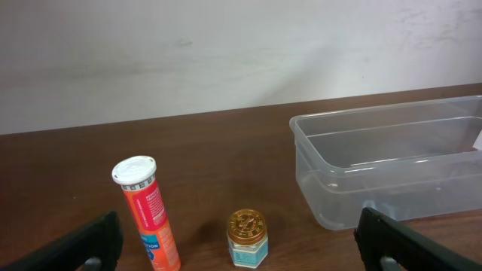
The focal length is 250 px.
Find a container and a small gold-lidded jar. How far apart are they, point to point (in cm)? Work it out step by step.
Container: at (392, 176), depth ≈ 26.0 cm
Small gold-lidded jar: at (246, 222), depth ≈ 24.7 cm
Gap in the image plane ≈ 16.3 cm
Depth gap = 26.0 - 24.7 = 1.3 cm
Distance = √(gap in the image plane² + depth gap²) = √(16.3² + 1.3²) = 16.4 cm
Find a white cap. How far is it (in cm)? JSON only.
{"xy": [134, 169], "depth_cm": 19.7}
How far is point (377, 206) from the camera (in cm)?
28.6
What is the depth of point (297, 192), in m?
0.355
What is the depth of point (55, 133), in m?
0.579
